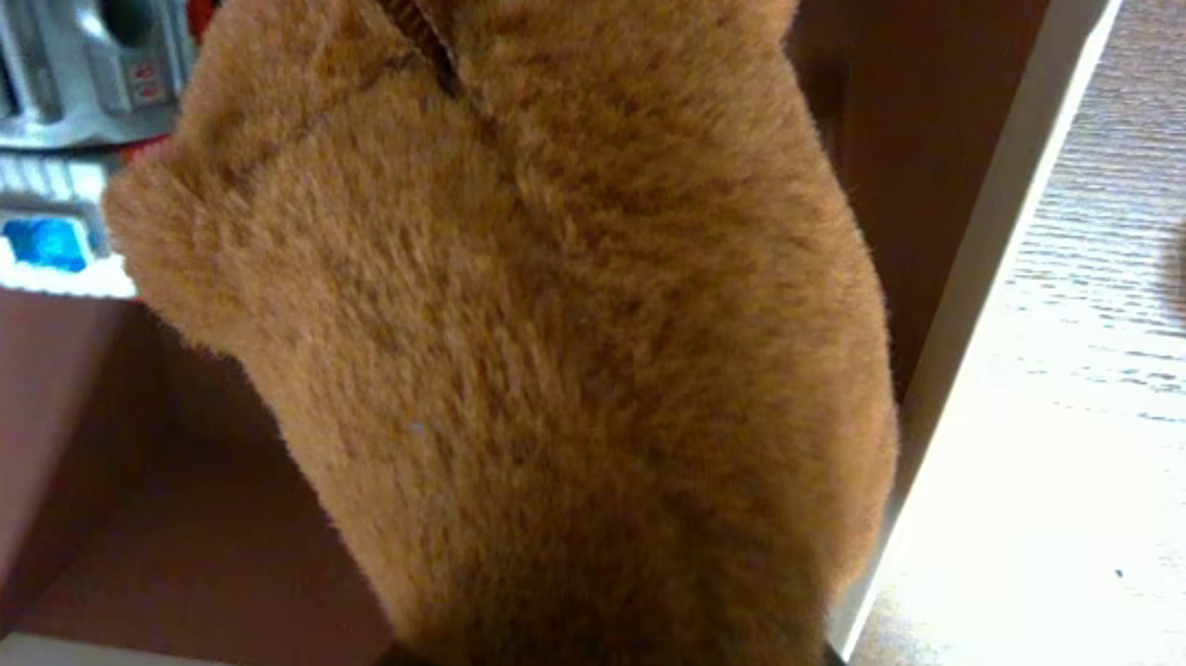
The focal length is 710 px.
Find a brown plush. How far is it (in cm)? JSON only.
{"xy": [523, 274], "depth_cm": 6.7}
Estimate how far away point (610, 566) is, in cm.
6.5
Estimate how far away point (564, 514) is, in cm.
6.6
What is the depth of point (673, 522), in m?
0.07
